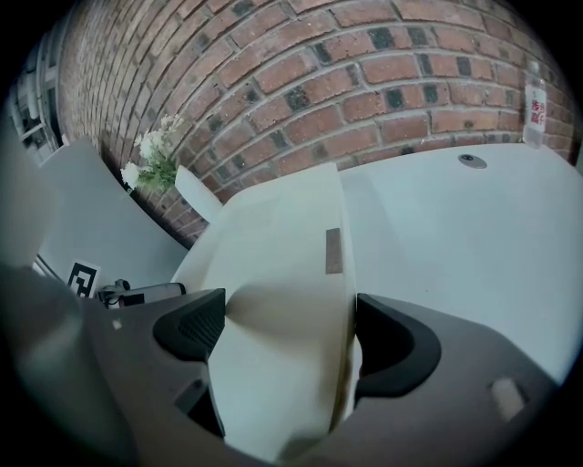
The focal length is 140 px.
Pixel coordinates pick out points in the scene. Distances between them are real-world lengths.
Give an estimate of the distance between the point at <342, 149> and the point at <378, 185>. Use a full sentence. distance from the point at <342, 149> to the point at <378, 185> is roughly 4.5 inches
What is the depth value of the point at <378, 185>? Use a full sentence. The point at <378, 185> lies at roughly 8.3 inches from the camera.
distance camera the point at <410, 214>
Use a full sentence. The point at <410, 214> sits 5.9 inches from the camera.
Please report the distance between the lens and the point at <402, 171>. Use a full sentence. In this image, the depth of the point at <402, 171> is roughly 7.8 inches.
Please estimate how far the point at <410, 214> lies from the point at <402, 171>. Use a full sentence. A string stretched from the point at <410, 214> to the point at <402, 171> would measure 4.1 inches.
